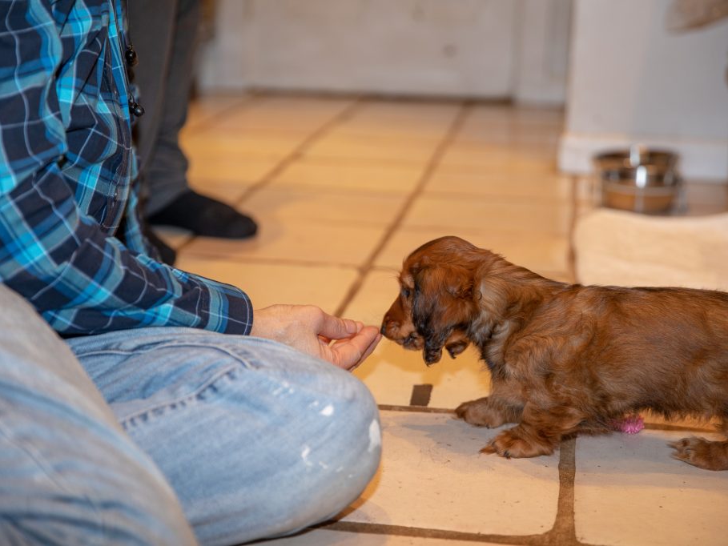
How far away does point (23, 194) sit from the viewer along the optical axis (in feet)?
3.97

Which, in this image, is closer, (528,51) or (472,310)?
(472,310)

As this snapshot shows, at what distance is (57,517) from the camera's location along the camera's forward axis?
3.56 feet

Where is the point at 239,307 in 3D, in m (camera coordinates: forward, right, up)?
(1.48, -0.20, -0.06)

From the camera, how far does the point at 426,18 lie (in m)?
5.45

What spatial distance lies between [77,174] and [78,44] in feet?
0.66

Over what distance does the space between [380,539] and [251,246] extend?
1623 millimetres

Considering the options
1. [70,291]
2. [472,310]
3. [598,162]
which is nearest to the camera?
[70,291]

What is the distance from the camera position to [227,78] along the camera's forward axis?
578 cm

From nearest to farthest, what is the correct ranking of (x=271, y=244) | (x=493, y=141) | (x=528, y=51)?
(x=271, y=244)
(x=493, y=141)
(x=528, y=51)

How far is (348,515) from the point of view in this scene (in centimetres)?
152

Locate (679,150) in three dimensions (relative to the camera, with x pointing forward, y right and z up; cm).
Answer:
(388, 132, 51)

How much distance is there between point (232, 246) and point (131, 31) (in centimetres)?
78

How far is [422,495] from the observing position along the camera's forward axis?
158 cm

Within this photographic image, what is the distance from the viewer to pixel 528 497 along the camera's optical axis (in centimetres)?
158

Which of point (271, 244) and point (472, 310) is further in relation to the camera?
point (271, 244)

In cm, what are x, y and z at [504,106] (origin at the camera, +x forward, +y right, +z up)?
(538, 82, 96)

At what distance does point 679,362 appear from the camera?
63.4 inches

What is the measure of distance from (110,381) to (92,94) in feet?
1.47

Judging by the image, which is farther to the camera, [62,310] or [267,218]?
[267,218]

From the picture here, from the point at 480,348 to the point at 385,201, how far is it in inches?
69.5

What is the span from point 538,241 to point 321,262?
72 centimetres

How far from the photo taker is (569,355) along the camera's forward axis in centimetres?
165
